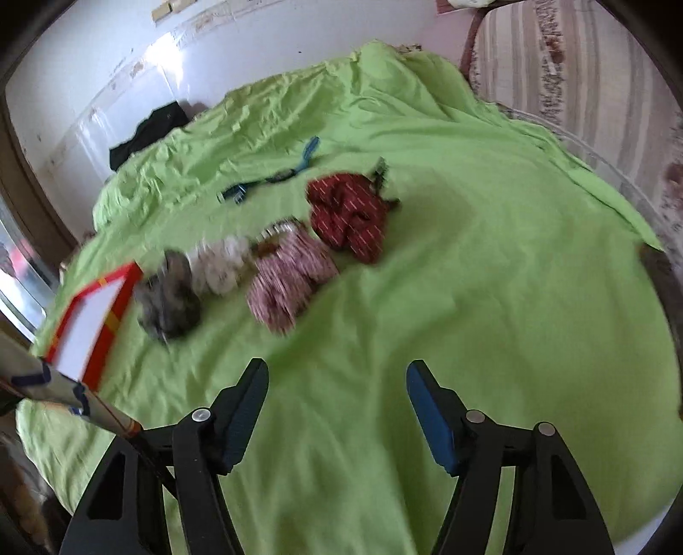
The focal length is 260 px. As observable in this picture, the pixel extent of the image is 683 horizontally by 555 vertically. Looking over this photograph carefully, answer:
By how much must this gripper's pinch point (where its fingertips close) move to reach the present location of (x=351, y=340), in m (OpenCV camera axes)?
(0.008, -0.005, 0.050)

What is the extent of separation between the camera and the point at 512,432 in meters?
0.063

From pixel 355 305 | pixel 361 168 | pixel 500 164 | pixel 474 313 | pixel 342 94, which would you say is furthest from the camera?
pixel 342 94

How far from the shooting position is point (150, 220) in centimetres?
52.0

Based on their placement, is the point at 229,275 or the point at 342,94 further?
the point at 342,94

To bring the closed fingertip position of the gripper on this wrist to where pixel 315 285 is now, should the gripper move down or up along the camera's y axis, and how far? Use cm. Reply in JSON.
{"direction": "up", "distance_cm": 4.4}

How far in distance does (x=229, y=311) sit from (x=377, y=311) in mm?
142

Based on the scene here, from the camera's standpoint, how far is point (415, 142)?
33.8 centimetres

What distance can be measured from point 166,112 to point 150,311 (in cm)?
77.7

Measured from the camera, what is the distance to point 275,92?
0.438 meters

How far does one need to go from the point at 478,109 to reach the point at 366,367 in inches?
20.39

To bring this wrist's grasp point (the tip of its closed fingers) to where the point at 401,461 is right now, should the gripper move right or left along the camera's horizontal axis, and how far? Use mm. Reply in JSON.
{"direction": "right", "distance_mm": 33}

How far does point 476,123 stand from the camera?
32.4 cm

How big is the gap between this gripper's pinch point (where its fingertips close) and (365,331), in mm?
55

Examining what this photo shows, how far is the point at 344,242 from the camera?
0.226 meters

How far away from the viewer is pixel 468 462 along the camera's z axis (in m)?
0.055

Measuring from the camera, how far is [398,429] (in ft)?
0.415

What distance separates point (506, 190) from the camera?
229 mm

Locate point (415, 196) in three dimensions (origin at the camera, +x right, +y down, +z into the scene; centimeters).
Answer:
(8.6, -10.9, 26.9)

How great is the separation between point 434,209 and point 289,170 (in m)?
0.301

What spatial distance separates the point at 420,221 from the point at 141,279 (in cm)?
42.3

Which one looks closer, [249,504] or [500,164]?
[249,504]

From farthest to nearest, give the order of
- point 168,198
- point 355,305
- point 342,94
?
point 168,198
point 342,94
point 355,305

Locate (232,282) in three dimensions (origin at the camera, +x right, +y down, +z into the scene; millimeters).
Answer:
(-107, -11, 251)

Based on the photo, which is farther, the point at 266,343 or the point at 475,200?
the point at 475,200

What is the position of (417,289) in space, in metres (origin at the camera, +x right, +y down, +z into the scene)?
(0.059, -0.003, 0.189)

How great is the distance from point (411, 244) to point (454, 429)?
177 mm
